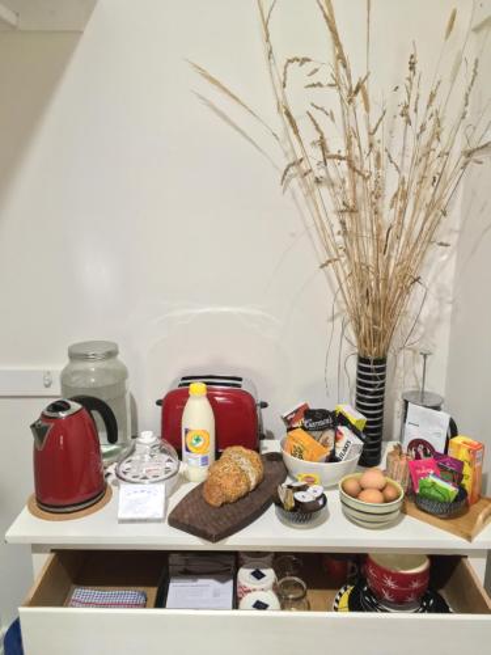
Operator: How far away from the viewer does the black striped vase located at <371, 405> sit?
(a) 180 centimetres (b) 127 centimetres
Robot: (a)
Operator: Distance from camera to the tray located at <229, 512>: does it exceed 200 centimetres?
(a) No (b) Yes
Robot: (a)
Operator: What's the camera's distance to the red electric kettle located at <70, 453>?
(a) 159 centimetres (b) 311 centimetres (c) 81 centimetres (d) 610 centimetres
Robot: (a)
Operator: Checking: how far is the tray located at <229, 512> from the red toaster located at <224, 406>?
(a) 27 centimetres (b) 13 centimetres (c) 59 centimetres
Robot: (a)
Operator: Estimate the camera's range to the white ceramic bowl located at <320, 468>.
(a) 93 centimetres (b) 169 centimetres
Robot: (b)
